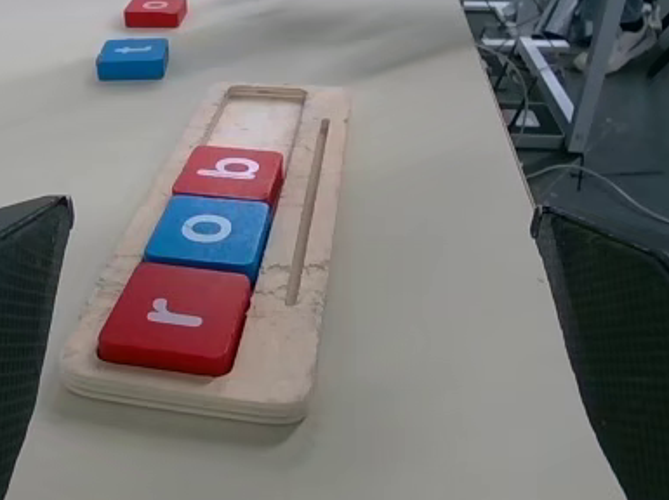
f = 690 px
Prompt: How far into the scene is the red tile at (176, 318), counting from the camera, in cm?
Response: I'd say 15.6 cm.

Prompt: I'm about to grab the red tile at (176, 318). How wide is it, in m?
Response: It measures about 0.030 m.

